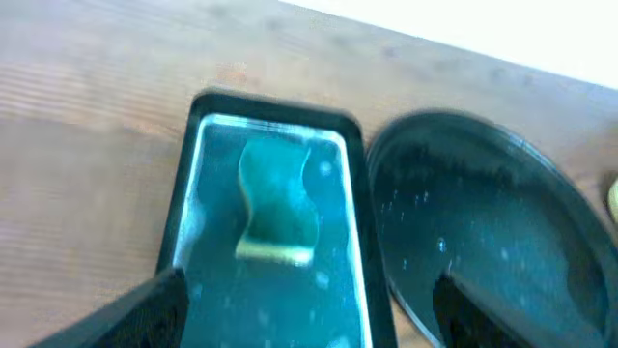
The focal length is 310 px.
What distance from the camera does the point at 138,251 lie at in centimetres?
26.1

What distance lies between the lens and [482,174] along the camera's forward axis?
0.43 meters

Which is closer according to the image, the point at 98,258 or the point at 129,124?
the point at 98,258

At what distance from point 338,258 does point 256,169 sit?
0.12 meters

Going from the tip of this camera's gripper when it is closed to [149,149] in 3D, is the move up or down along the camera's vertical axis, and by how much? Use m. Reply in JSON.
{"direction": "up", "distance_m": 0.059}

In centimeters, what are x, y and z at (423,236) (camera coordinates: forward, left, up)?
(34.9, -12.5, -6.9)

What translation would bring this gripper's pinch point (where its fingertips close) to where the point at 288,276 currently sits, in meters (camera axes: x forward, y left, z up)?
(0.185, 0.020, -0.058)

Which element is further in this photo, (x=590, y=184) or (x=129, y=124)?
(x=590, y=184)

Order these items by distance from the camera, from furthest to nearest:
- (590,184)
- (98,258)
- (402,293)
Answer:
(590,184) → (402,293) → (98,258)

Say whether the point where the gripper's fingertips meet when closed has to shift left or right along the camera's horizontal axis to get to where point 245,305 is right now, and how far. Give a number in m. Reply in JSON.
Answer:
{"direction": "left", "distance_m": 0.053}

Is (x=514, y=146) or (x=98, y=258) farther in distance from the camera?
(x=514, y=146)

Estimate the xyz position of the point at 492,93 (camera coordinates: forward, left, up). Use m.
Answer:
(0.575, -0.335, 0.150)

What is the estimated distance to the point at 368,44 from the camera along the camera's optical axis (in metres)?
0.54

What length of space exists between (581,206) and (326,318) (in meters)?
0.42

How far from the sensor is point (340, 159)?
372 millimetres

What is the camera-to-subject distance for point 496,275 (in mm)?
349

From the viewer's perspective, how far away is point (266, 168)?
314 millimetres

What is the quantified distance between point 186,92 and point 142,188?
0.14m

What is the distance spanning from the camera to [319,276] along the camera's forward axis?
288mm

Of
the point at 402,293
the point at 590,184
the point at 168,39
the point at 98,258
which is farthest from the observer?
the point at 590,184

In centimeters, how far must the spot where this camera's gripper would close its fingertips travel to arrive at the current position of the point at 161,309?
4.1

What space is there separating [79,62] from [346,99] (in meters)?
0.32

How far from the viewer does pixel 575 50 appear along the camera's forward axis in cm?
70.8

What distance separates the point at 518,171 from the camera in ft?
1.51

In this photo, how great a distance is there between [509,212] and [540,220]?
5.0 cm

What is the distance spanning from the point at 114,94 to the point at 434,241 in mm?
387

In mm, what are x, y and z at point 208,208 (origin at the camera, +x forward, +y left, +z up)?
(293, 97, -31)
